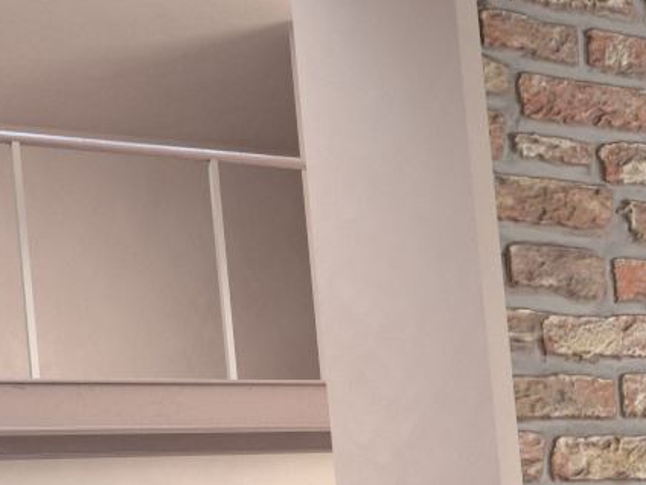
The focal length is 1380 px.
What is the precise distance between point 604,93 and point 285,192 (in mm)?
7327

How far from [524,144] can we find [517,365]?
29cm

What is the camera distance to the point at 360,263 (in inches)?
79.3

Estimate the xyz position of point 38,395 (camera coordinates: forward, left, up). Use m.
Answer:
(5.33, 1.10, -0.57)

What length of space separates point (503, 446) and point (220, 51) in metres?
6.23

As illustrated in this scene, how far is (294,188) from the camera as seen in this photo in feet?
30.5

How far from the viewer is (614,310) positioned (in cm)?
189

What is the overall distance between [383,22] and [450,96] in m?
0.20

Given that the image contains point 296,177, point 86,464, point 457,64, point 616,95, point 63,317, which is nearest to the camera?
point 457,64

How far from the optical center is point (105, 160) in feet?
28.4

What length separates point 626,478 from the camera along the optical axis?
1.82 metres

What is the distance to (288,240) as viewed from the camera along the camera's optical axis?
9177 millimetres

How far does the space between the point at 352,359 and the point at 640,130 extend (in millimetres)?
491

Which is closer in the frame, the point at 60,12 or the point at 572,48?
the point at 572,48

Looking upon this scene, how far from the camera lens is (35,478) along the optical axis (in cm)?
595

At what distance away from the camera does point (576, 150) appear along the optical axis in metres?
1.91

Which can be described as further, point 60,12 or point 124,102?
point 124,102

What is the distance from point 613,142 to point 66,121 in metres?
6.78

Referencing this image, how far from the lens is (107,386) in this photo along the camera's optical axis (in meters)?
5.49

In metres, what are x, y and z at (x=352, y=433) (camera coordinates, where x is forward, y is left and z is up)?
(2.00, -0.04, -0.27)

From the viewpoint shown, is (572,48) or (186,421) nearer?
(572,48)

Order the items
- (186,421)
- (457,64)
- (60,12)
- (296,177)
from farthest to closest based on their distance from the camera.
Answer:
(296,177) > (60,12) > (186,421) > (457,64)

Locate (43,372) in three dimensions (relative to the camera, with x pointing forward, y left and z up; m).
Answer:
(8.05, 1.62, -0.73)
